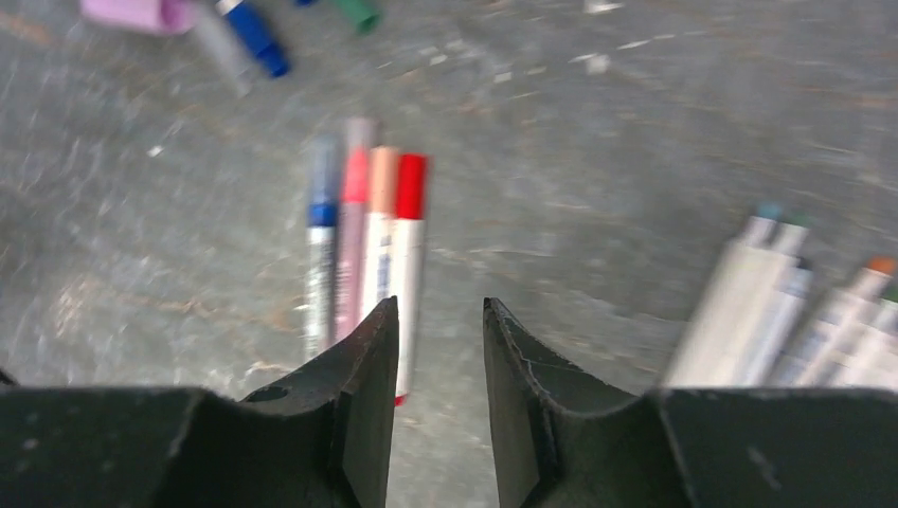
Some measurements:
required lateral move for the pink cap located at 357,164: Left
the pink cap located at 357,164 range from camera: 21.5 cm
